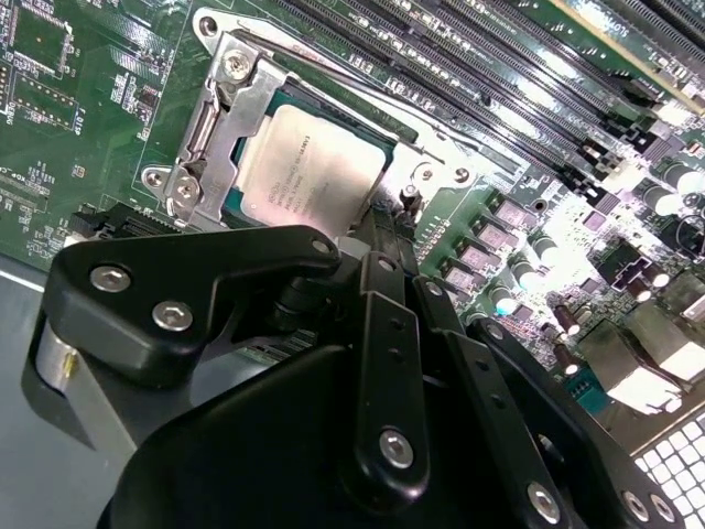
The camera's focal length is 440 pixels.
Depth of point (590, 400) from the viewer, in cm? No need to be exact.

19

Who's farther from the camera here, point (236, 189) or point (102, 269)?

point (236, 189)

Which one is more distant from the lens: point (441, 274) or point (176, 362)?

point (441, 274)

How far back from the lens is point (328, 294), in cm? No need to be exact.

11

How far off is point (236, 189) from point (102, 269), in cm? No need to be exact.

8

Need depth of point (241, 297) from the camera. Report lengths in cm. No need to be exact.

10

